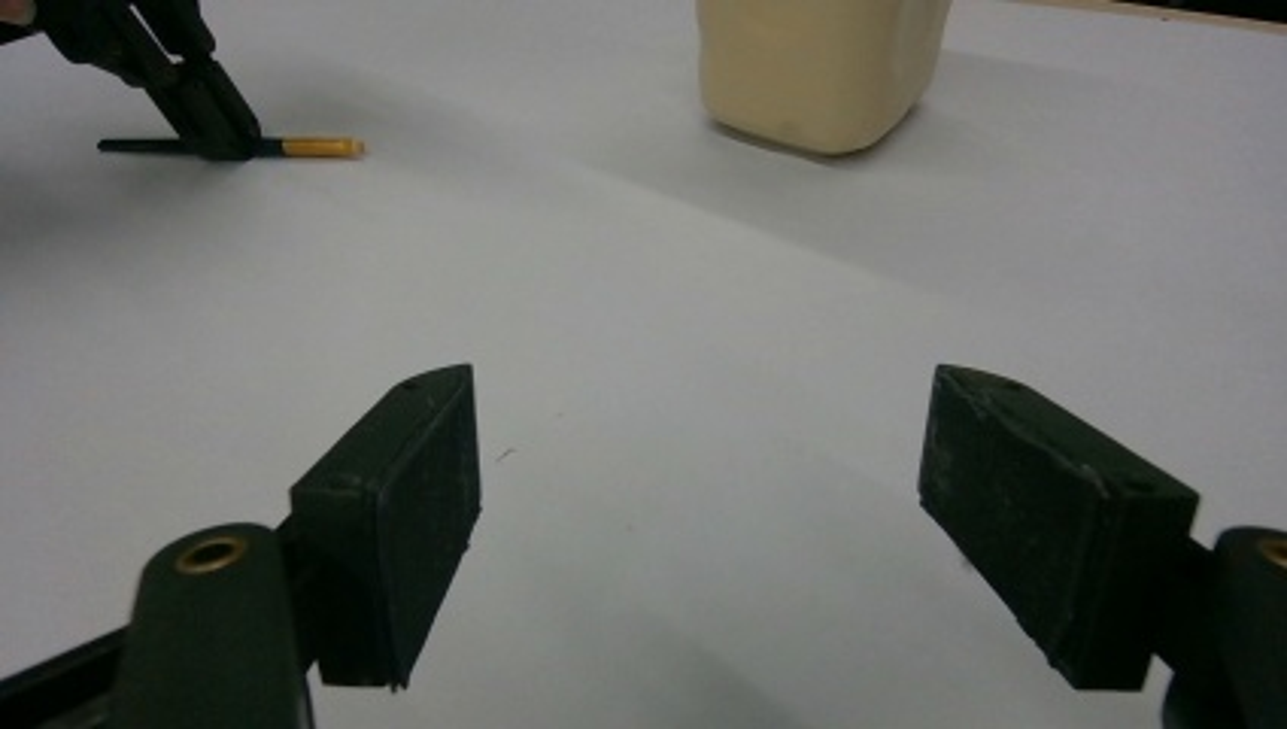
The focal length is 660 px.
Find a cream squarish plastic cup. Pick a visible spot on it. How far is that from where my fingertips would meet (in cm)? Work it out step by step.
Where the fingertips would meet: at (694, 402), depth ≈ 11.2 cm
Cream squarish plastic cup: at (814, 65), depth ≈ 23.9 cm
Forward = object depth − fingertip depth = 23.9 − 11.2 = 12.7 cm
Right of the fingertips ≈ 5.4 cm
Down from the fingertips ≈ -11.5 cm
Distance = √(forward² + right² + down²) = √(12.7² + 5.4² + (-11.5)²) = 18.0 cm
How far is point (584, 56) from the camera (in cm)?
36.8
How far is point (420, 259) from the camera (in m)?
0.247
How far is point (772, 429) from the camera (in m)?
0.180
